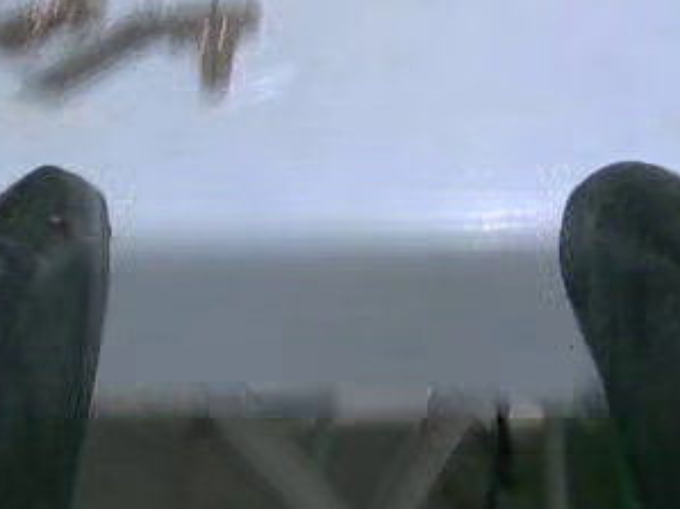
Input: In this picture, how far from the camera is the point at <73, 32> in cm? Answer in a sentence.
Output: The z-distance from the camera to the point at <73, 32> is 26.9 centimetres.
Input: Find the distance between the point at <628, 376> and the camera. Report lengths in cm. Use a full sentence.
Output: The camera's distance to the point at <628, 376> comes out to 9.2 centimetres.
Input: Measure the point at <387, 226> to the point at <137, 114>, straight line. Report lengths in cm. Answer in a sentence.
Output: The direct distance between the point at <387, 226> and the point at <137, 114> works out to 8.3 centimetres.
